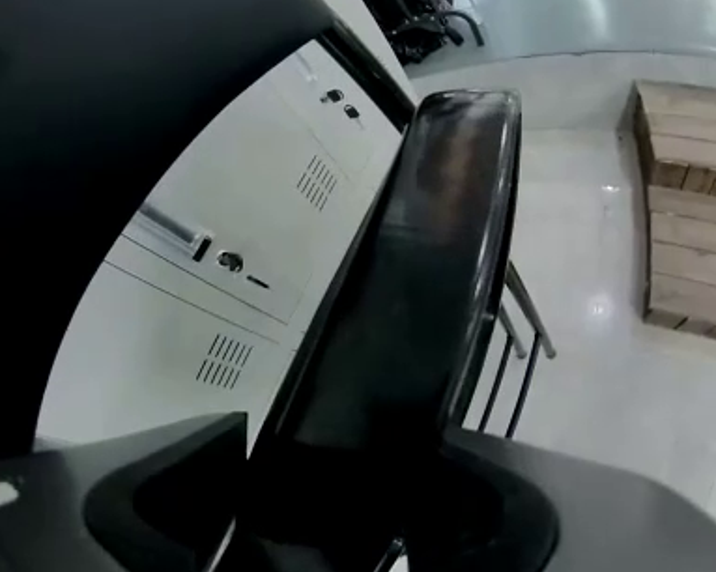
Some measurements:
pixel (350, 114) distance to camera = 0.399 m
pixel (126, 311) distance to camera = 0.226 m
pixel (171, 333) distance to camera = 0.267 m
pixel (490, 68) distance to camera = 0.792 m
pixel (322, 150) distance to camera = 0.394 m
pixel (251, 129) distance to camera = 0.299 m
